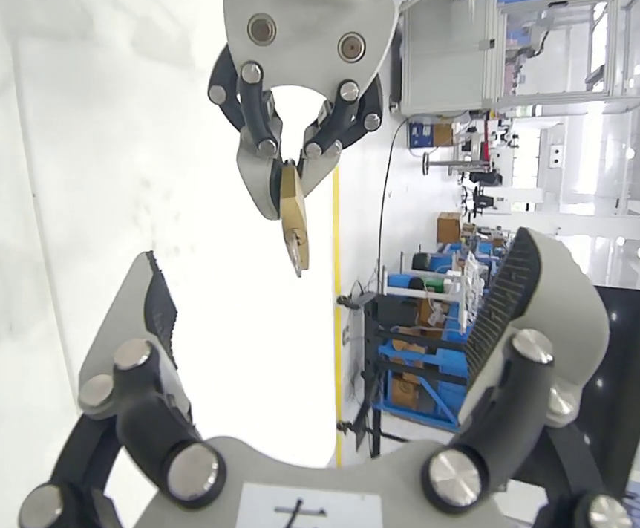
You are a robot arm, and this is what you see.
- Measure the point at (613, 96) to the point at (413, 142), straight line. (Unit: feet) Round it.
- 6 ft
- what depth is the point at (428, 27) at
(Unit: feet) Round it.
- 9 ft
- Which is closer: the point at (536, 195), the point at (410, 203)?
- the point at (410, 203)
